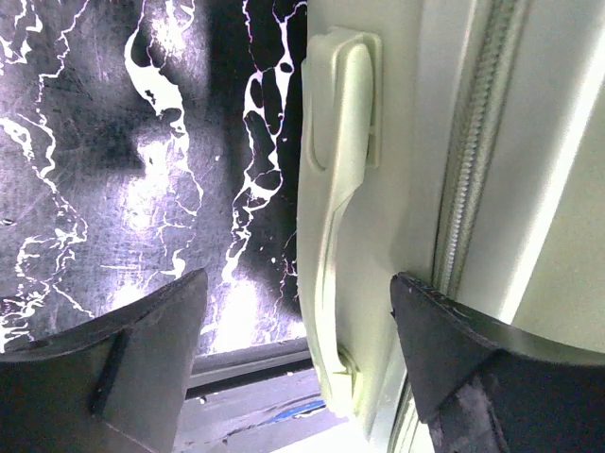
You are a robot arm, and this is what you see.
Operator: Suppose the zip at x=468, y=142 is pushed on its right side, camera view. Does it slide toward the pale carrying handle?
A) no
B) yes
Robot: B
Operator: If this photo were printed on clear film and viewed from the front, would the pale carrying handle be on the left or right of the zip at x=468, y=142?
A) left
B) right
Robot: A
